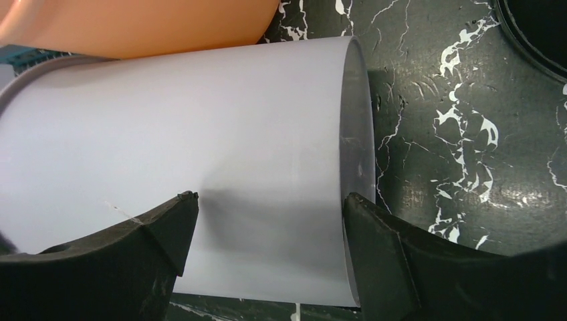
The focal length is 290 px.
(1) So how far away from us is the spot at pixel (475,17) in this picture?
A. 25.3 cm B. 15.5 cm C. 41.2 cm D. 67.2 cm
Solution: A. 25.3 cm
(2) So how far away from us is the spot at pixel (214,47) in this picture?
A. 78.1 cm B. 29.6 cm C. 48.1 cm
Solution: B. 29.6 cm
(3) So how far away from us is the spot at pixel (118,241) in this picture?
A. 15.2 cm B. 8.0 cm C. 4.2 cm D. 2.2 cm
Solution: B. 8.0 cm
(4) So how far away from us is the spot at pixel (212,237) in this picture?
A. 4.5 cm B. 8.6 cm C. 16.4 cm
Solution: C. 16.4 cm
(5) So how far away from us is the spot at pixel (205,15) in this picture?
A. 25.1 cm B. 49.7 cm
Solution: A. 25.1 cm
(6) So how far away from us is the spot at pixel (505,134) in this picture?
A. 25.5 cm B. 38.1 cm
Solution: A. 25.5 cm
